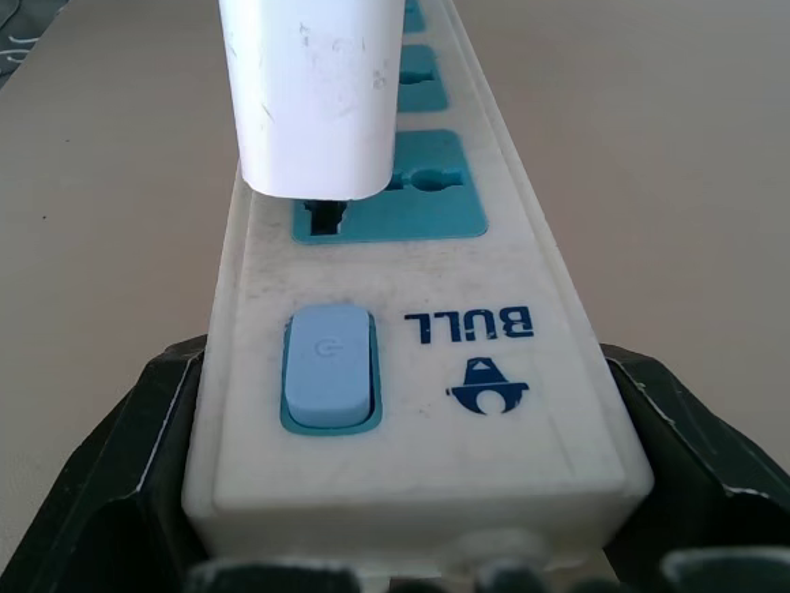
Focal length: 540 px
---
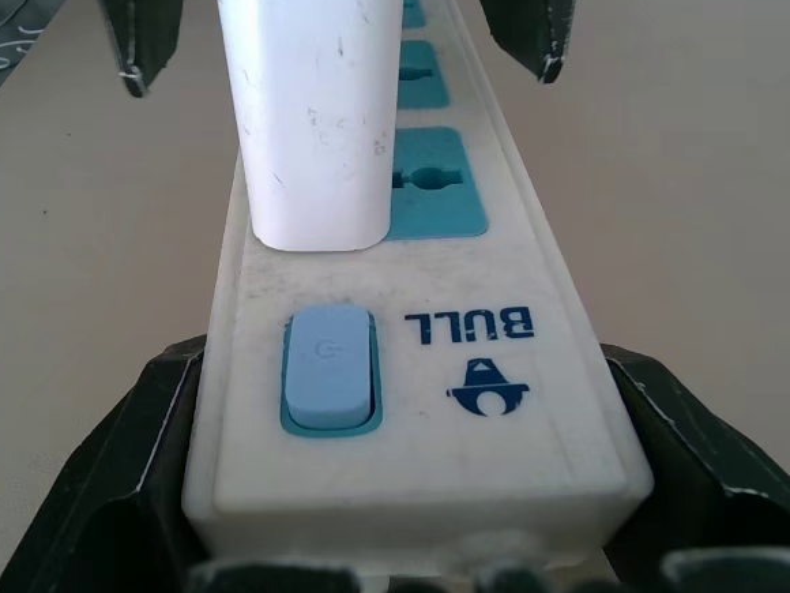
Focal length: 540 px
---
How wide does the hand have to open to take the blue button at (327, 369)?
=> 1.2 cm
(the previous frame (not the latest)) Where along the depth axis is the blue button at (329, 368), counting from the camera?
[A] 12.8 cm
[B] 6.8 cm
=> B
